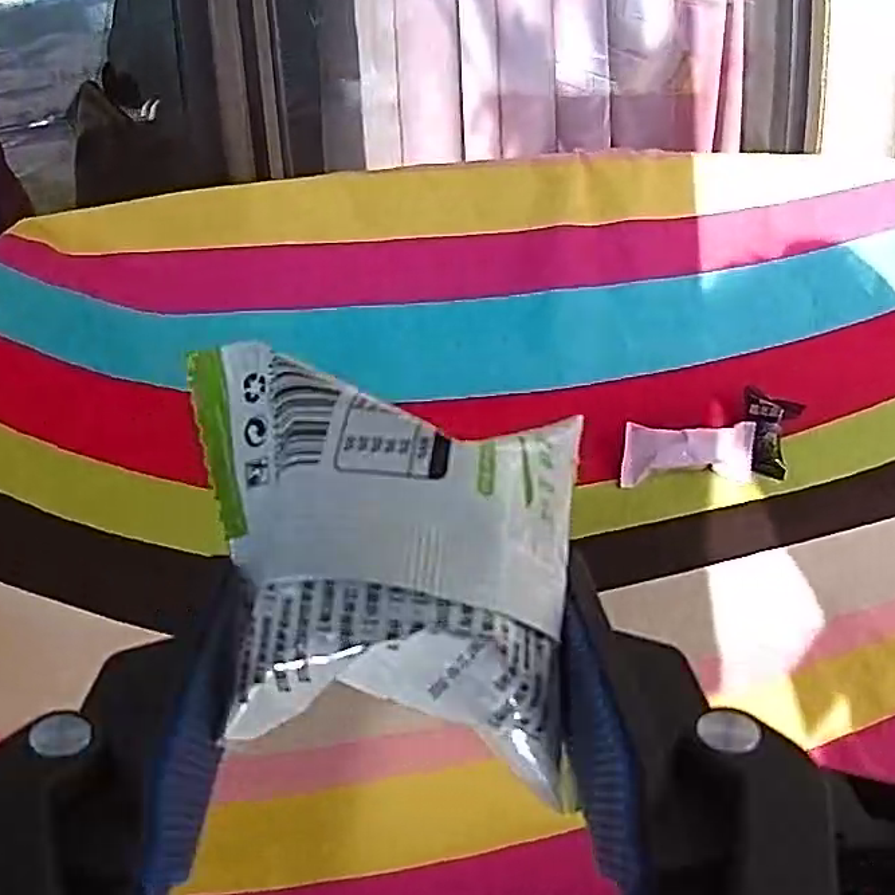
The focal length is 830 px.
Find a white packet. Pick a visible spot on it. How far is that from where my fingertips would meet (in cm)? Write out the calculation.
Where the fingertips would meet: pixel (396, 589), depth: about 13.1 cm
White packet: pixel (397, 554), depth: about 10.5 cm
Forward = object depth - fingertip depth = 10.5 - 13.1 = -2.6 cm
Right of the fingertips: about 0.0 cm
Down from the fingertips: about -1.1 cm
Total distance = sqrt(forward^2 + right^2 + down^2) = sqrt((-2.6)^2 + 0.0^2 + (-1.1)^2) = 2.8 cm
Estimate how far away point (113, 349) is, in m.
0.45
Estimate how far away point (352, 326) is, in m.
0.51
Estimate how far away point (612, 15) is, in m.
0.79
